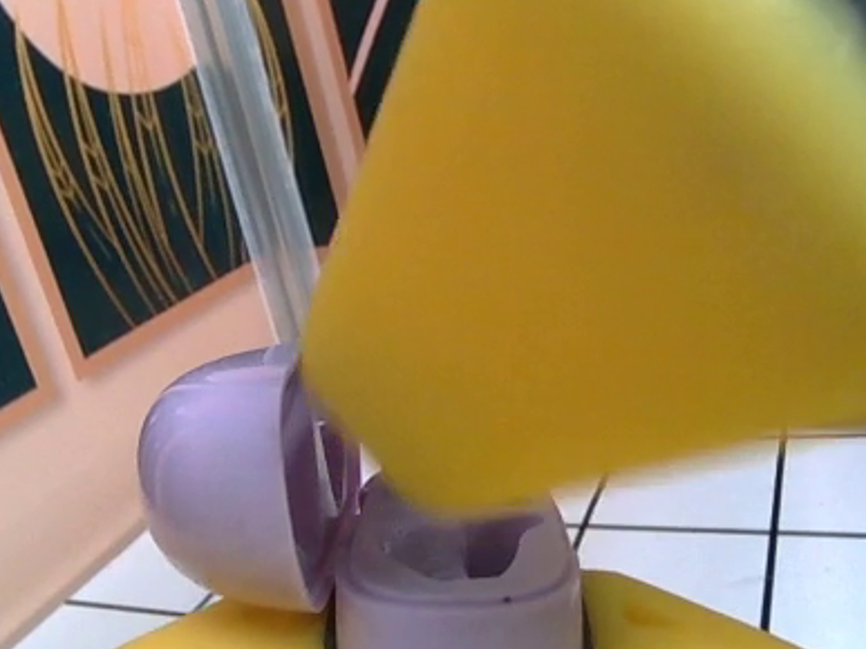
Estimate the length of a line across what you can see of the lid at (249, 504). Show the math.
Real span ~ 2.1 cm
Edges: (249, 352), (249, 603)
Span in the image = 603 - 352 = 251 px
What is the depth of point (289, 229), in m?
0.80
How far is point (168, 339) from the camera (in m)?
0.69
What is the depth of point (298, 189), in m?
0.79
